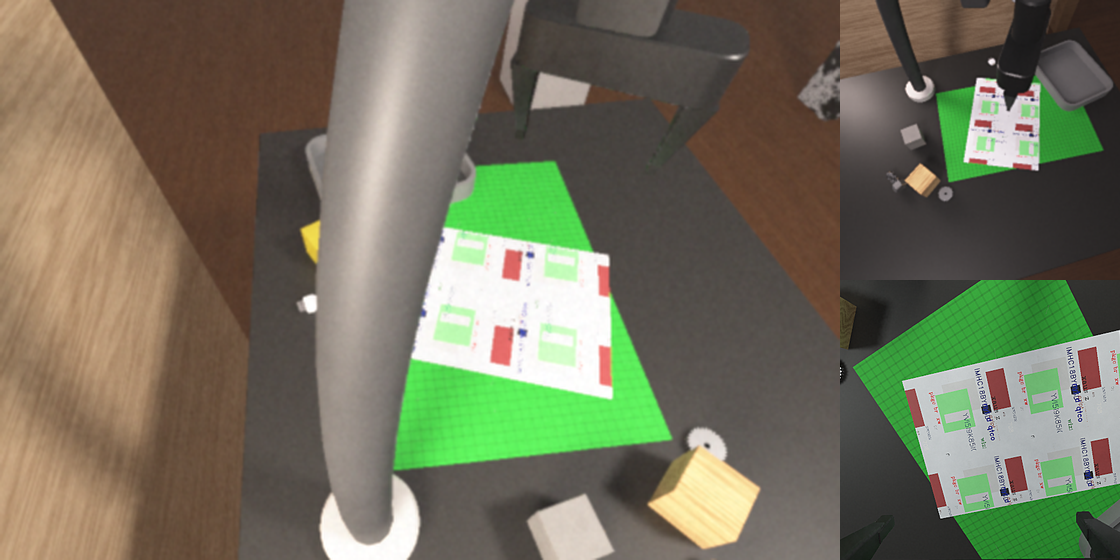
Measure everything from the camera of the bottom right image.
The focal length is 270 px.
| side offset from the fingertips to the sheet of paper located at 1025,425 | 4.7 cm to the right. |
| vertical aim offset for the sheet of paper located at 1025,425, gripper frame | 2.7 cm up. |
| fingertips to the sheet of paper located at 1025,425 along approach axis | 23.3 cm. |
